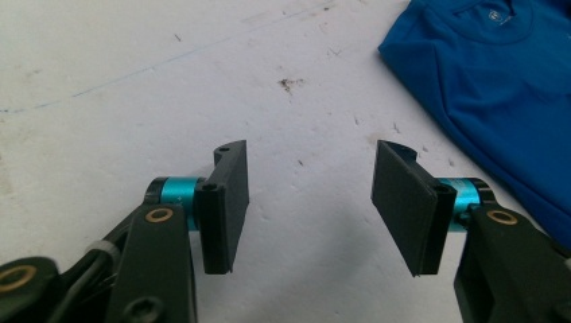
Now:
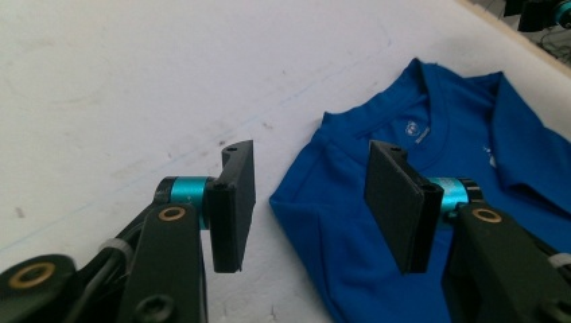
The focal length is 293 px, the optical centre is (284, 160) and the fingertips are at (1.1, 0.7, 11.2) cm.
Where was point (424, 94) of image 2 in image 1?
out of view
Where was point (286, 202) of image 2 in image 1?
[397, 41]
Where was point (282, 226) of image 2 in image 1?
[391, 69]
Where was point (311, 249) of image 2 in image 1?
[427, 78]
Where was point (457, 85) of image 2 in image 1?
out of view
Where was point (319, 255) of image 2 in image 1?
[435, 80]
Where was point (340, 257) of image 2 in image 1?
[451, 86]
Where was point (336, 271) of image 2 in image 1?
[449, 96]
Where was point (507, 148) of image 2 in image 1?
out of view
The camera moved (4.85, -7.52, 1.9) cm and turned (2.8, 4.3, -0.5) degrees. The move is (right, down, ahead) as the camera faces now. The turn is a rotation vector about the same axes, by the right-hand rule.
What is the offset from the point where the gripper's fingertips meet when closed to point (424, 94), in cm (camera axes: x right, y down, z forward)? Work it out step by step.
In image 1: out of view, so can't triangulate
Depth by eye ≈ 24.1 cm
Right of the camera ≈ 11.7 cm
Down from the camera ≈ -5.5 cm
From the fingertips = (right, down, depth) - fingertips = (11.7, -5.5, 24.1) - (1.1, 0.7, 11.2) = (10.6, -6.2, 12.9) cm
Between the fingers? no
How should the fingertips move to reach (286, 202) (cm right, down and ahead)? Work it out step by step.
In image 1: (397, 41)
Lens distortion: small
Without the rotation = (397, 41) rotated by (-2.8, -4.3, 0.5) degrees = (372, 61)
Shift in y = 61 - 202 = -141 px
Pixels from centre = 61 - 160 = -99 px
Depth = (focal length · move down - pixels from centre · move ahead) / shift = (293 · (-7.52) - (-99) · 1.9) / (-141) = (-2203.36 - (-188.1)) / (-141) = -2015.26 / (-141) = 14.3 cm
Right of the camera = (x - centre x) · depth / focal length = (286 - 284) · 14.3 / 293 = 0.1 cm
Down from the camera = (y - centre y) · depth / focal length = (202 - 160) · 14.3 / 293 = 2.0 cm
From the fingertips = (right, down, depth) - fingertips = (0.1, 2.0, 14.3) - (1.1, 0.7, 11.2) = (-1.0, 1.3, 3.1) cm
Between the fingers? no
